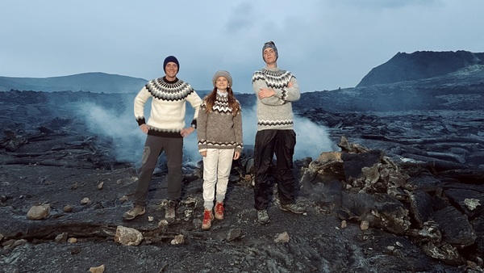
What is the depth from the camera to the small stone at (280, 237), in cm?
347.3
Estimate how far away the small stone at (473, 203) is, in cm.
414.8
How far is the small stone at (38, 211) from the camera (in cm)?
395.7
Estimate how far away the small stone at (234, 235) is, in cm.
350.7
